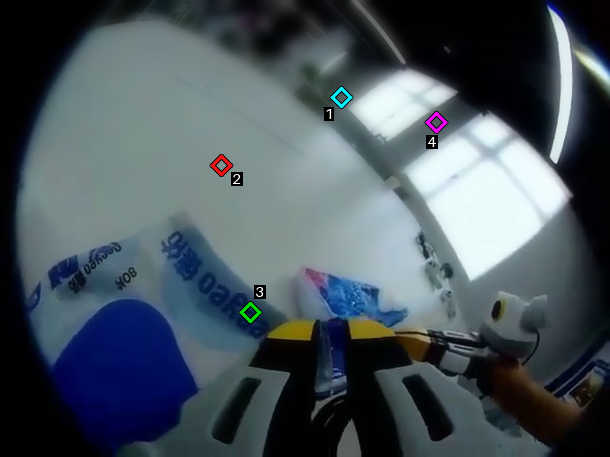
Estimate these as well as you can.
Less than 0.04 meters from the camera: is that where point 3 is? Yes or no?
No
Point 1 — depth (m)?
3.87 meters
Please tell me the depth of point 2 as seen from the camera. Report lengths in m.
0.18 meters
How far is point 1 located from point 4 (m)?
2.48 meters
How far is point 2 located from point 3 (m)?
0.15 meters
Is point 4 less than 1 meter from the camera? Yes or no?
No
